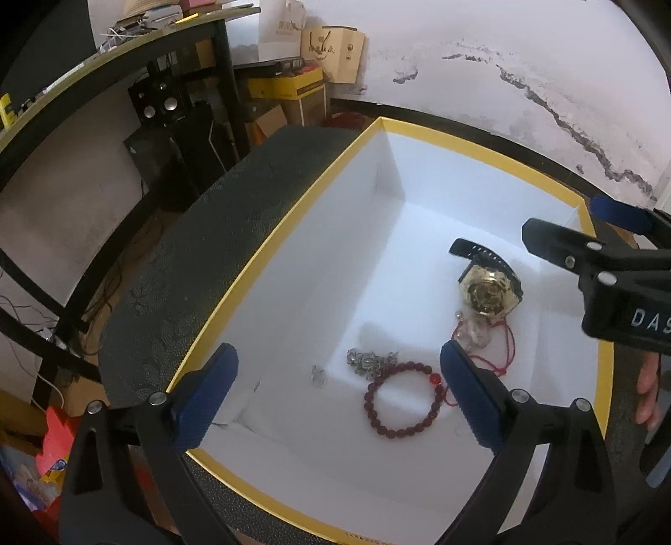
lens-to-spot at pixel 361,169 distance	23.2 cm.
true distance the spot at pixel 459,273 to the spot at pixel 155,334	33.1 cm.
the spot at pixel 165,188 depth	85.2 cm.
distance from camera to the spot at pixel 266,148	40.0 cm.
the spot at pixel 165,188 → the spot at pixel 266,148 length	75.1 cm.
